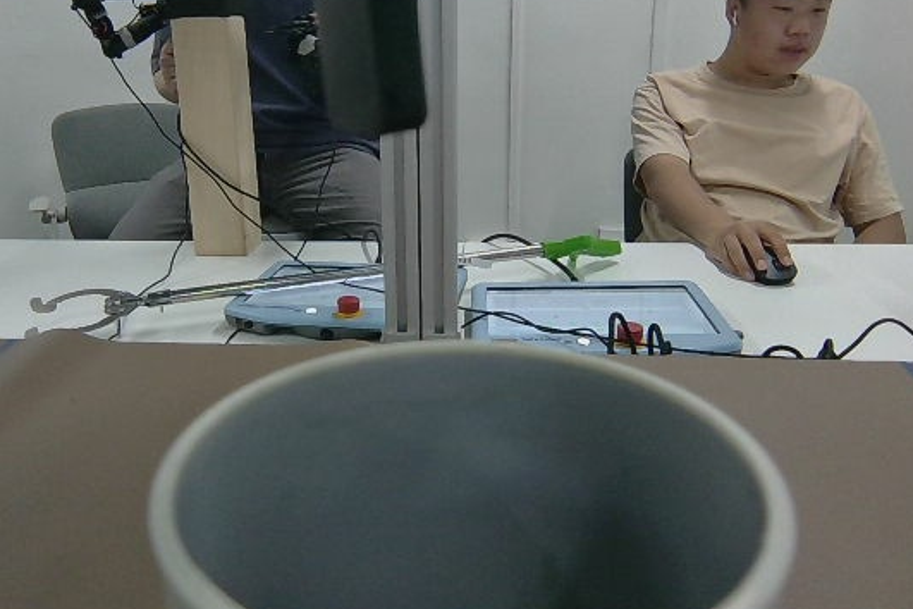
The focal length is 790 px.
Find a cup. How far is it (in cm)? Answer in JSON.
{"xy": [427, 499], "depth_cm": 14.8}
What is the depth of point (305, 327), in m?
0.980
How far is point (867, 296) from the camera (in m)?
1.081
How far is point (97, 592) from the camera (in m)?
0.427
